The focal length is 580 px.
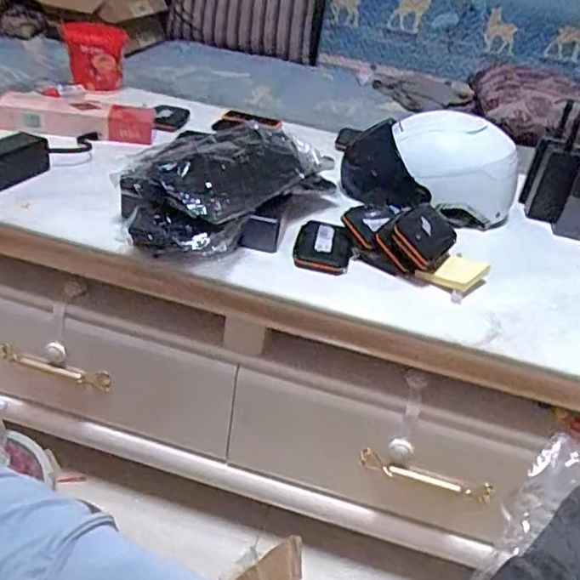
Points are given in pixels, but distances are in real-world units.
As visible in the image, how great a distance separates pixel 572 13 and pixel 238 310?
224.4 cm

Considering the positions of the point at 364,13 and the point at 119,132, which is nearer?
the point at 119,132

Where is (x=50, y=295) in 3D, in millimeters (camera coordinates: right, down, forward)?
(-363, 8, 882)

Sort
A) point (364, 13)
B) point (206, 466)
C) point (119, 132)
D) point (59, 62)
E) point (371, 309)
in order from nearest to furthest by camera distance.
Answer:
point (371, 309)
point (206, 466)
point (119, 132)
point (59, 62)
point (364, 13)

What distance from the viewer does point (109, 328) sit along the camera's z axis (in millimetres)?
886

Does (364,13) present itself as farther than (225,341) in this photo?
Yes

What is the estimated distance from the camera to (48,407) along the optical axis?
101.8 cm

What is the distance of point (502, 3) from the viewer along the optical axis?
7.766 feet

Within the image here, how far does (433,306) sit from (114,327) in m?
0.471

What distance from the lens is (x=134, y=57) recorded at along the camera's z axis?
6.397 feet

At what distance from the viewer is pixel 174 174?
30.34 inches

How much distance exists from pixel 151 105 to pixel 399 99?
1.246 meters

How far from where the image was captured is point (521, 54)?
2.444m

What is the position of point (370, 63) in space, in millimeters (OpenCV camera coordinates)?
(358, -1011, 2596)

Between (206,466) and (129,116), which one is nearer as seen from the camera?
(206,466)

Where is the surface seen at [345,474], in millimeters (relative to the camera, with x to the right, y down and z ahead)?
(89, 293, 927)

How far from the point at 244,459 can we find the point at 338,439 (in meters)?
0.172

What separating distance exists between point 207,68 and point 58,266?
1287mm

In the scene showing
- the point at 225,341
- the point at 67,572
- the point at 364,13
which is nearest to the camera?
the point at 67,572

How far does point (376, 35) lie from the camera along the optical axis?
8.143ft

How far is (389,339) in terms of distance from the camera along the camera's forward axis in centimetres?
76.8

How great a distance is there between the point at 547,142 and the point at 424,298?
1.659ft

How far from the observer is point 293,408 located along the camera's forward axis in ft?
2.914
